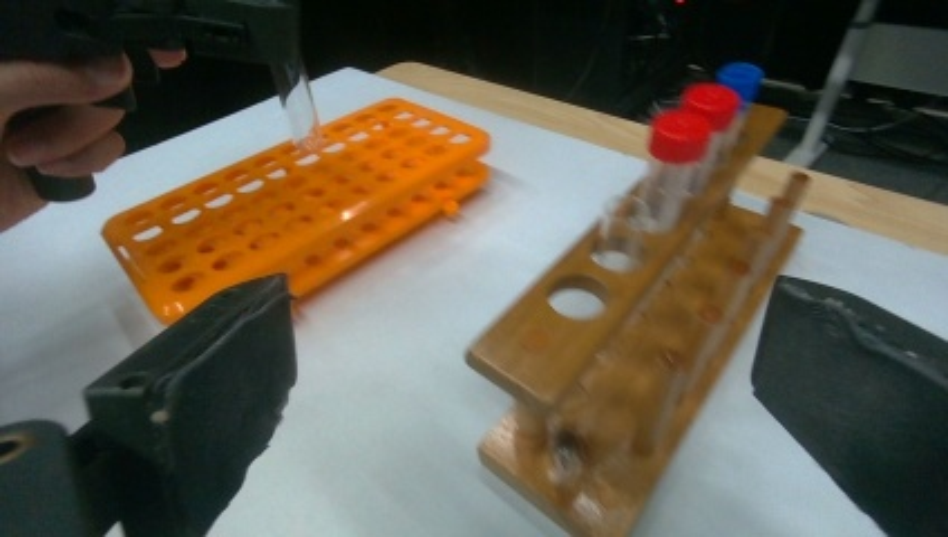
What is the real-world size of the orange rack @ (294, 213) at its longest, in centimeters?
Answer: 24
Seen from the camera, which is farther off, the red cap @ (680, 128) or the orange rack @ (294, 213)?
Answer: orange rack
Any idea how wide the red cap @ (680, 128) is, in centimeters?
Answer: 2
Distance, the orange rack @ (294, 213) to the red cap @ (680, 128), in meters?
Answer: 0.23
